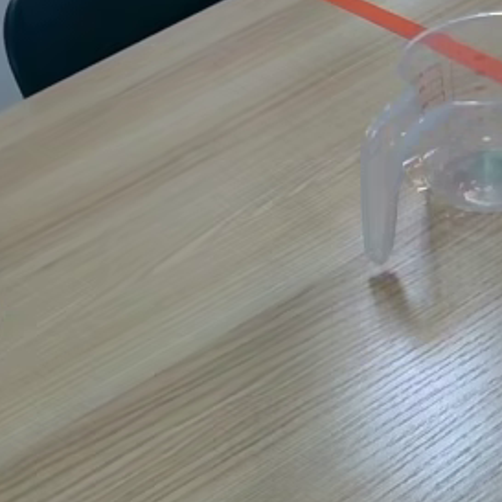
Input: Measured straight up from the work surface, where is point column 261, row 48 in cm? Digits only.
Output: 0.0
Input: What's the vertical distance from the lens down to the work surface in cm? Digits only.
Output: 29.7
